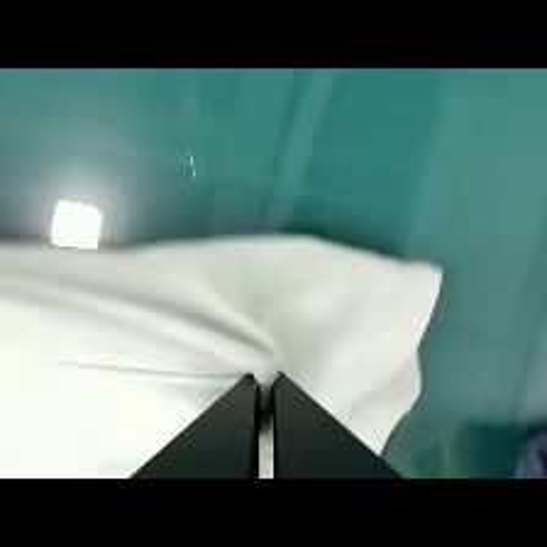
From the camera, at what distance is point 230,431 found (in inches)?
4.90

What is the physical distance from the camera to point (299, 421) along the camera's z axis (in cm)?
13.1

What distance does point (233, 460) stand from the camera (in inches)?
4.35

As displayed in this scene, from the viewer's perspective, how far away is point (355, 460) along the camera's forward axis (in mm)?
110

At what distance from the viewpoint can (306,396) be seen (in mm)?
148

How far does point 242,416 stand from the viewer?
0.13 meters

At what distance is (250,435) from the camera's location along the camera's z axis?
12.2cm

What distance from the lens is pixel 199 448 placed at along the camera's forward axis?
0.12 meters

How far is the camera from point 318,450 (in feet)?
0.38
